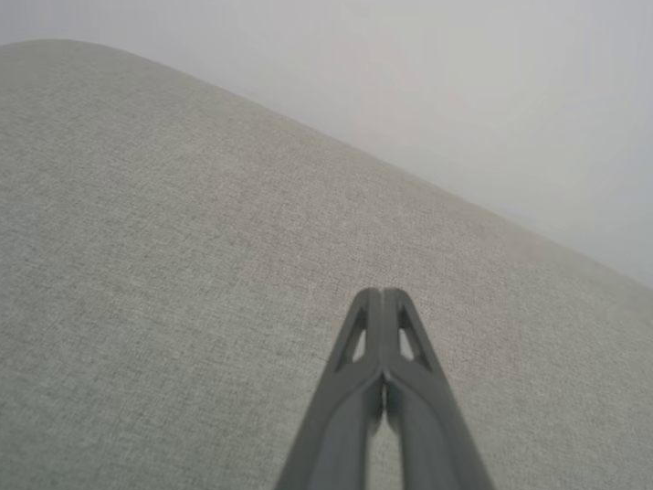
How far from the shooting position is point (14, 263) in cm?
22.1

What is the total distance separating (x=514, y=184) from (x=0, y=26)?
2.521 ft

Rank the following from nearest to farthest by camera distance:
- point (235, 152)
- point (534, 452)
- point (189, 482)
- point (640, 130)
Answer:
point (189, 482)
point (534, 452)
point (235, 152)
point (640, 130)

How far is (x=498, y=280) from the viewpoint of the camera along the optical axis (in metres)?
0.337

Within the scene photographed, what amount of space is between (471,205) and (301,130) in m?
0.191

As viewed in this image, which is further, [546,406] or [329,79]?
[329,79]

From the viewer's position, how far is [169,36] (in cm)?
62.4

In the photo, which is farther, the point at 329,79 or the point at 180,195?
the point at 329,79

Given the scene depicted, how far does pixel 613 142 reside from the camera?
1.897 ft

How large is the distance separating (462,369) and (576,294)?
0.182 metres

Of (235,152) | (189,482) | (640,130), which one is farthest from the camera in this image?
(640,130)

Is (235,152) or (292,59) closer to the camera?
(235,152)

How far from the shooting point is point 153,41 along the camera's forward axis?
2.076 ft

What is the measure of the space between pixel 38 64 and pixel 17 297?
0.267 m

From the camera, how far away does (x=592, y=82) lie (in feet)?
1.780

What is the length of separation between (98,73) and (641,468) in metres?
0.495

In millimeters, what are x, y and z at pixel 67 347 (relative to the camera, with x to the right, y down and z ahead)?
(-104, 41, 198)

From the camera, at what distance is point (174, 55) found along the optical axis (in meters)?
0.636

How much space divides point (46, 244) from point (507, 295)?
0.940 feet

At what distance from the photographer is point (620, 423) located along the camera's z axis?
0.862 feet

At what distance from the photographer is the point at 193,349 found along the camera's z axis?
0.701 ft

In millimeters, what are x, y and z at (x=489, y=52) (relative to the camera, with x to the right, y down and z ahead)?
(211, -250, 550)

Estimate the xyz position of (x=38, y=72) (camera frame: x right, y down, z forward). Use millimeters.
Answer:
(-225, -136, 376)
